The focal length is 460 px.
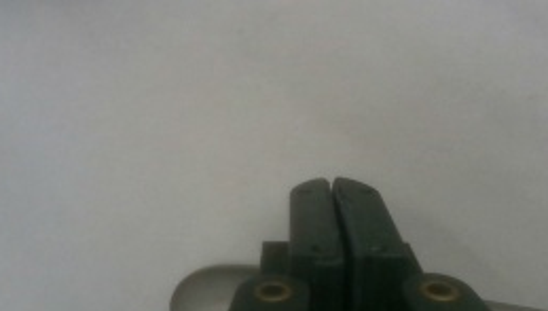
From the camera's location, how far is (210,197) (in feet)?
0.422

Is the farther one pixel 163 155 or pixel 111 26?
pixel 111 26

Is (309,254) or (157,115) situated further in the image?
(157,115)

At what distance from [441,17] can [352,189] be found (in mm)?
84

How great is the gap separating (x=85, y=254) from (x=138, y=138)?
3.8cm

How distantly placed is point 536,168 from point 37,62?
0.535 ft

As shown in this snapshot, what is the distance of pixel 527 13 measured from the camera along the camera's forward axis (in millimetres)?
142

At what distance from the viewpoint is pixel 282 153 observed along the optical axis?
5.20 inches

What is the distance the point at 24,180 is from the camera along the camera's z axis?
0.142 meters

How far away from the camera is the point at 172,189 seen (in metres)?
0.132

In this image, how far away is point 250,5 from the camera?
16.3cm

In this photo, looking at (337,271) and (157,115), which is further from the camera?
(157,115)

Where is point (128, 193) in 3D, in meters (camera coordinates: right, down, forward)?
(-0.042, 0.011, 0.134)

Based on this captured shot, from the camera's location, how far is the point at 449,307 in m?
0.061

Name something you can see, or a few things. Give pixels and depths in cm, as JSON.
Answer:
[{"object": "metal handle", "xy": [206, 297], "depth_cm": 10.1}]

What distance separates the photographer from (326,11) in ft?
0.511

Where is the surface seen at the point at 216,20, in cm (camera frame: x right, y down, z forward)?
(-1.9, -4.6, 16.2)
